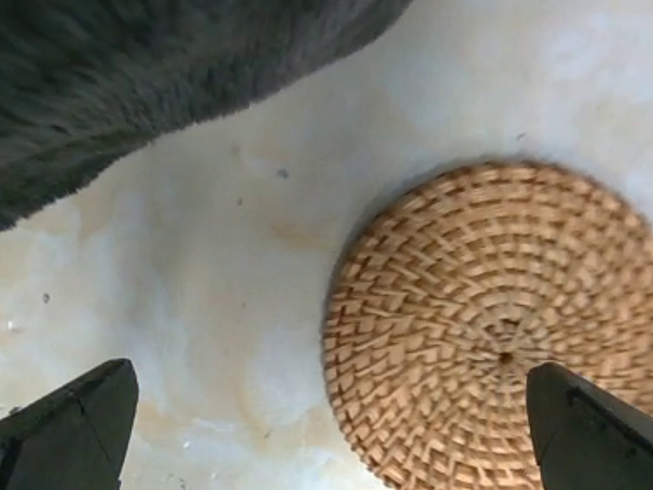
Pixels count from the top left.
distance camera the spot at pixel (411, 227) 7.5 in.
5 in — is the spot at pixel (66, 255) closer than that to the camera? No.
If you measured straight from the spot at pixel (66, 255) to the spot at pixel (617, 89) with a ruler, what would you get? 6.4 in.
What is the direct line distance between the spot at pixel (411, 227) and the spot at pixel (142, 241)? 3.0 in.
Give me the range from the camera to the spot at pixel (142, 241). 7.6 in.
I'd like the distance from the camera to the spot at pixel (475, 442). 7.8 in.
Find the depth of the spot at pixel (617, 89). 7.5 in.
